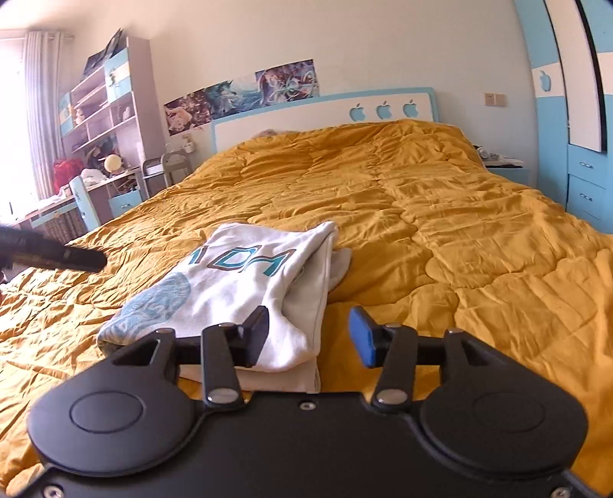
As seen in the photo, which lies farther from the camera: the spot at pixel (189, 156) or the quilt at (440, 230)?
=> spot at pixel (189, 156)
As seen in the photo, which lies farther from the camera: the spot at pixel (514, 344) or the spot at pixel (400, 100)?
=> spot at pixel (400, 100)
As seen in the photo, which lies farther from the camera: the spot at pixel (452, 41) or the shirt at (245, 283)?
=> spot at pixel (452, 41)
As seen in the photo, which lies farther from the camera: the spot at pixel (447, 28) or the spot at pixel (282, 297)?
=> spot at pixel (447, 28)
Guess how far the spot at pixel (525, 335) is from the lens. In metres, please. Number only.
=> 0.184
